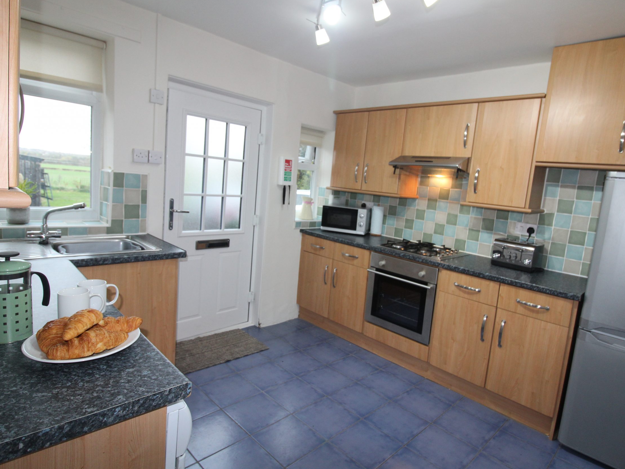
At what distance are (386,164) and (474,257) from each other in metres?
1.12

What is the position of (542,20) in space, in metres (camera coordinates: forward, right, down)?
(2.02, 1.30, -1.20)

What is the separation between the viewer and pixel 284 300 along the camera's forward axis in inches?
146

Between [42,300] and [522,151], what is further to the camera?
[522,151]

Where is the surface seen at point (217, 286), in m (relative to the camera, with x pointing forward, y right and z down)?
(3.27, -0.83, 0.46)

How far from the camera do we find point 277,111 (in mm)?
3316

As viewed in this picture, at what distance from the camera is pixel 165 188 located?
283cm

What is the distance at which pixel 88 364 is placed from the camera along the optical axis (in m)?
0.99

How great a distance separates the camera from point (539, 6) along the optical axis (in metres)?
1.88

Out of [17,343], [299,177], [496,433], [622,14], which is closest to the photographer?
[17,343]

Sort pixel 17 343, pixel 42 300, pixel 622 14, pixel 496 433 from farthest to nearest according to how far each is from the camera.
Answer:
pixel 496 433, pixel 622 14, pixel 42 300, pixel 17 343

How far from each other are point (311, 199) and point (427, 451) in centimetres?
252

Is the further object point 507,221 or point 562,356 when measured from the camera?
point 507,221

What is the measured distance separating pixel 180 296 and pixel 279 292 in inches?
37.5

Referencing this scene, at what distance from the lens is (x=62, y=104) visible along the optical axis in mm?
2530

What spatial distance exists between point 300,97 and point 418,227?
165 cm

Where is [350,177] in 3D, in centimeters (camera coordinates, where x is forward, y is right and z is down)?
(361, 38, -57)

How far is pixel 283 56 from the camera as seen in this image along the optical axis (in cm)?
314

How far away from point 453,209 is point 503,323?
117cm

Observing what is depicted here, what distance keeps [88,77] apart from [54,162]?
0.61m

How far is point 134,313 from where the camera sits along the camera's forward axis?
2.15 meters

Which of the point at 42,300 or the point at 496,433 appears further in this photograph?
the point at 496,433

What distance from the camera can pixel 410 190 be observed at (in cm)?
335
